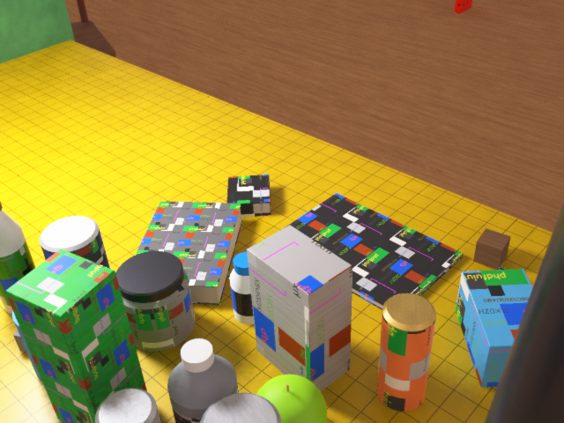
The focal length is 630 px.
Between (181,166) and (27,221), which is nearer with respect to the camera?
(27,221)

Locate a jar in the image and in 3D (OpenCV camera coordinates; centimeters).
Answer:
[156,300], at (-14.5, 10.2, 72.1)

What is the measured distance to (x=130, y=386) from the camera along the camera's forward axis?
0.675 m

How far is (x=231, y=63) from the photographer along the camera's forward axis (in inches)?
127.79

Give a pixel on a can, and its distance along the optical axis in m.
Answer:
(404, 351), 0.623 m

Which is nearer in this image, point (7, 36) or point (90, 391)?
point (90, 391)

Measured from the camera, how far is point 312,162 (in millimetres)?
1113

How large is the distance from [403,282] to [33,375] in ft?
1.570

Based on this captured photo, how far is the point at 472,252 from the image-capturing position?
0.895 meters

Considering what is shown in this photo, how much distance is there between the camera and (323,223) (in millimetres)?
951

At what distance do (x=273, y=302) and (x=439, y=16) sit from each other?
3.391 m

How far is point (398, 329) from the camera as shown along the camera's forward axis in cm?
60.9

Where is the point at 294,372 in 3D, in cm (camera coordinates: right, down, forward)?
(1.4, 18.2, 70.7)

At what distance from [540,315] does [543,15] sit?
3825 millimetres

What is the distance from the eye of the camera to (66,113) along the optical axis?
131.8 centimetres

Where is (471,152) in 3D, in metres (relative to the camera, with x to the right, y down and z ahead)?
(0.735, -0.231, 2.430)

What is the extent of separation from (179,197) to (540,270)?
0.828 meters

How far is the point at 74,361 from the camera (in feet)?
1.930

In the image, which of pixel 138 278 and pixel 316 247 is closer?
pixel 316 247
